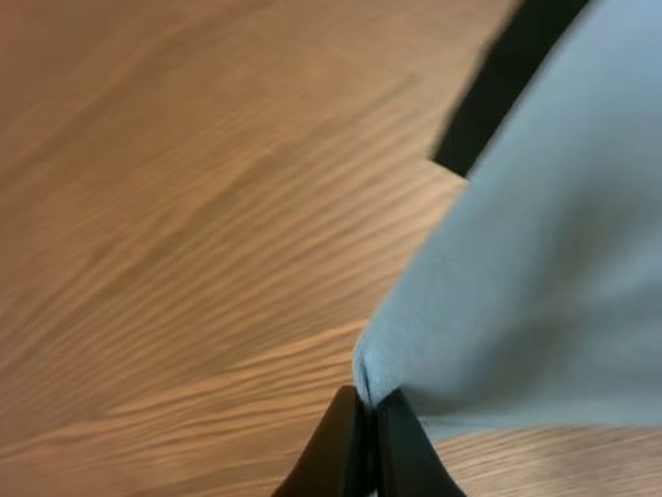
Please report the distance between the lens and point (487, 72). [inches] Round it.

I'd estimate 9 inches.

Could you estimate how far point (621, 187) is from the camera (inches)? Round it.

Estimated at 9 inches.

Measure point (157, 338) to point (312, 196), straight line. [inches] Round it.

The distance is about 7 inches.

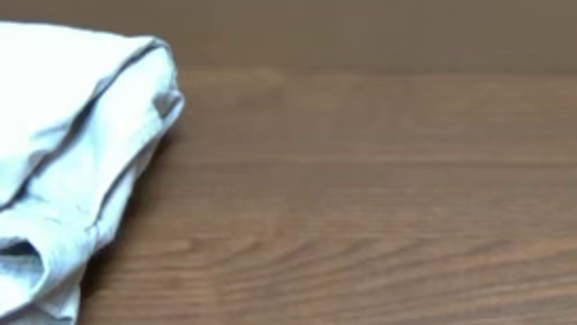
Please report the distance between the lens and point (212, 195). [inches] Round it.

I'd estimate 18 inches.

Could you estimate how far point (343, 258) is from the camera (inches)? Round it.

Estimated at 15 inches.

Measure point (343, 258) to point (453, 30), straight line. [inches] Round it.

The distance is about 11 inches.

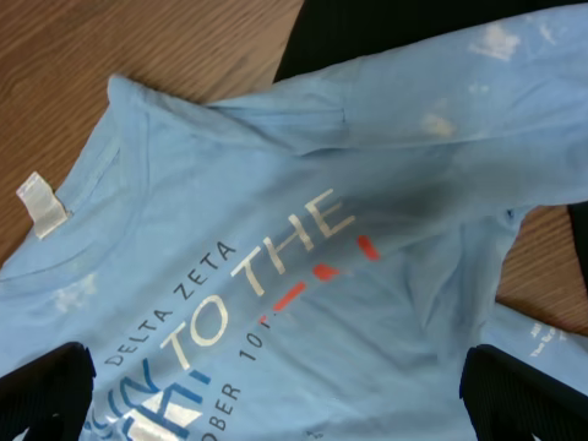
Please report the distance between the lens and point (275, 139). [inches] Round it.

I'd estimate 11 inches.

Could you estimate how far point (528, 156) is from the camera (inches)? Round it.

Estimated at 10 inches.

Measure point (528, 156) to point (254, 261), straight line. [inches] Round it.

The distance is about 8 inches.

